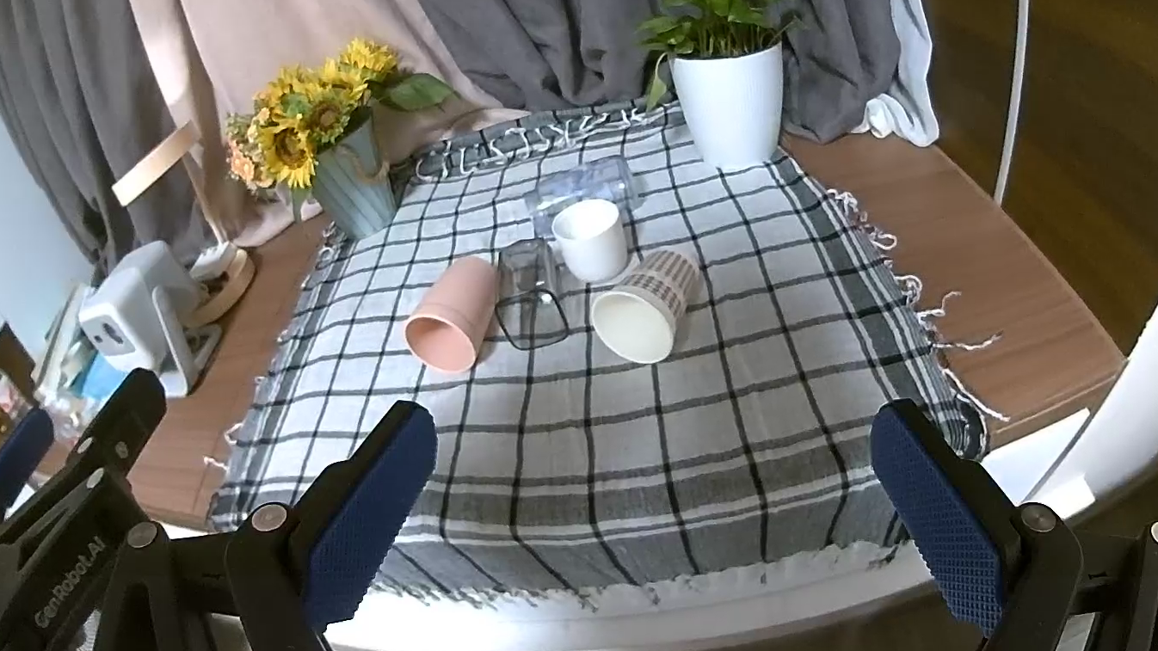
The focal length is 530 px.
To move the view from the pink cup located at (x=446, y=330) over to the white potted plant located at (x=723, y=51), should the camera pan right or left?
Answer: right
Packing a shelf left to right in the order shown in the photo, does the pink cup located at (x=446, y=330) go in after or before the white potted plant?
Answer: before
